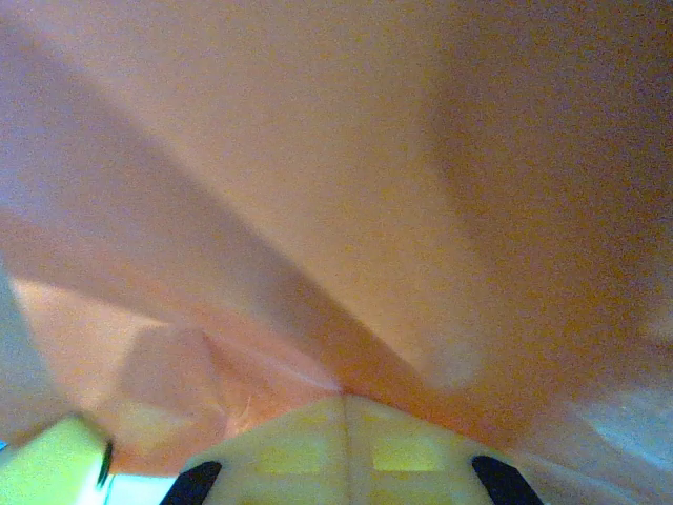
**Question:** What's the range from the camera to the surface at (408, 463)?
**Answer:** 71 mm

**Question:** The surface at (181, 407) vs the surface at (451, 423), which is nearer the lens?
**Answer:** the surface at (451, 423)

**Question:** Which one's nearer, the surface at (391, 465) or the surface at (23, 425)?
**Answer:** the surface at (391, 465)

